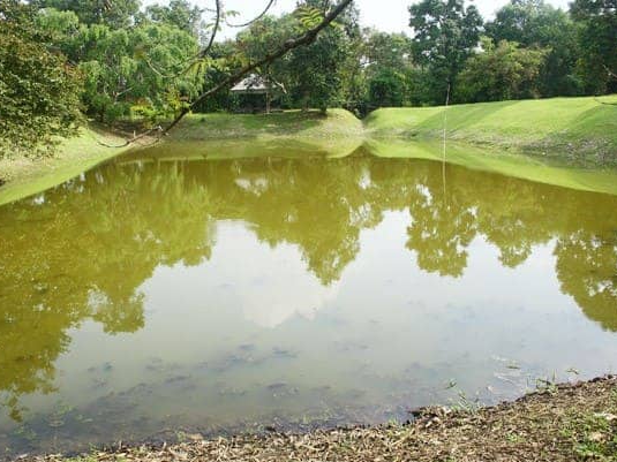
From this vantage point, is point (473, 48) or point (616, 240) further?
point (473, 48)

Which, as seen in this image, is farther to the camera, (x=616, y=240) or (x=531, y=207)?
(x=531, y=207)

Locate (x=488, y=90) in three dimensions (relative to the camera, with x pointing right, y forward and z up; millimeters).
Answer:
(16198, 49163, 12682)

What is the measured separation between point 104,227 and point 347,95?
4354 centimetres

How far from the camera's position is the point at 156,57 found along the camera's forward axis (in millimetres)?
35139

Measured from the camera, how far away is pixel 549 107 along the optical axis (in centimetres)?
3404

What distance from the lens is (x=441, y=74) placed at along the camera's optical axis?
5510cm

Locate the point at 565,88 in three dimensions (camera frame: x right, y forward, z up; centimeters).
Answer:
(2320, 4943, 1291)

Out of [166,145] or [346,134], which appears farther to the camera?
[346,134]

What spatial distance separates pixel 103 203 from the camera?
17.7m

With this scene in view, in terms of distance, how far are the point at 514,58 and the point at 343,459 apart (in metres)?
48.5

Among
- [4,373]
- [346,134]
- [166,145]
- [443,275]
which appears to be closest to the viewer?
[4,373]

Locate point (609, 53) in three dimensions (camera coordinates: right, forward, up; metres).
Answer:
(16.67, 30.40, 9.85)

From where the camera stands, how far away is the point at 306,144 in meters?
39.3

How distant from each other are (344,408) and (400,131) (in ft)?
132

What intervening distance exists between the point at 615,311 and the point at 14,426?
8583 millimetres

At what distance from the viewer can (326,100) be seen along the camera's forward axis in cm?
4705

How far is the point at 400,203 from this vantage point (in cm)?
1781

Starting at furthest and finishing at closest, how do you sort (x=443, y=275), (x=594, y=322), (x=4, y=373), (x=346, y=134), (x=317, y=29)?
(x=346, y=134) > (x=443, y=275) > (x=594, y=322) > (x=4, y=373) > (x=317, y=29)

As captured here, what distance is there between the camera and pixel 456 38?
55.3m

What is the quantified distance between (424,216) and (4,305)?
437 inches

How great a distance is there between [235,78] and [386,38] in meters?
61.9

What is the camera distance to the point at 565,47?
49.5 metres
